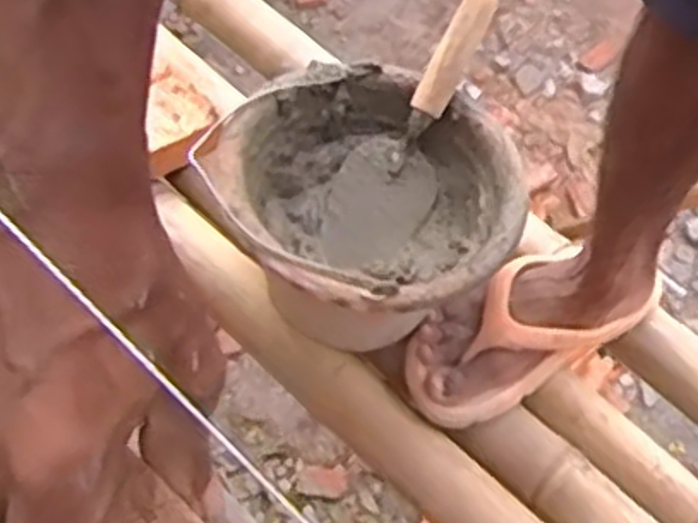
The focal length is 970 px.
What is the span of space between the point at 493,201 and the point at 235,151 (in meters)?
0.214

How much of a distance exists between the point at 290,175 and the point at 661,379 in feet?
1.263

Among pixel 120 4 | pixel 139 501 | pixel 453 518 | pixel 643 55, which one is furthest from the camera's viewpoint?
pixel 453 518

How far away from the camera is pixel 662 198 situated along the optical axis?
0.708 metres

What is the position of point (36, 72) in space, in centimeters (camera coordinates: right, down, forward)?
(-8.7, -5.3, 27.3)

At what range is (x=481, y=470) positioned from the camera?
2.719ft

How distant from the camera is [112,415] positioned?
0.920ft

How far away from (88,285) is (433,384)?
22.97 inches

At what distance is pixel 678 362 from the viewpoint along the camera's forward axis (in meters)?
0.876

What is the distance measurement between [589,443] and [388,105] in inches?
13.77

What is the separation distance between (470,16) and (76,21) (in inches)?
23.55

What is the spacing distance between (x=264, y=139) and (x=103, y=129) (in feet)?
1.790

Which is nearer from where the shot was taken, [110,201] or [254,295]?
[110,201]

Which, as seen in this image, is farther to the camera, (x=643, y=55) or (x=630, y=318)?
(x=630, y=318)

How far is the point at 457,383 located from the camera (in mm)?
834

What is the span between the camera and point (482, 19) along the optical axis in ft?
2.701

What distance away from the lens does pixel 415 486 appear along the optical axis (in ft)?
2.690

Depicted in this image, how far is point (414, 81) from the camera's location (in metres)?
0.863

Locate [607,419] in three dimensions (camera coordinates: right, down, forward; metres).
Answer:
(0.226, 0.137, 0.843)

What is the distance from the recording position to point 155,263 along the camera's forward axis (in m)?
0.294

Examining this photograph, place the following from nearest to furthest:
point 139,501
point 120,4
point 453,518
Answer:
1. point 120,4
2. point 139,501
3. point 453,518

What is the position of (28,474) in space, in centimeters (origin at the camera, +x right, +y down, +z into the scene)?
(-8.8, 5.8, 26.9)
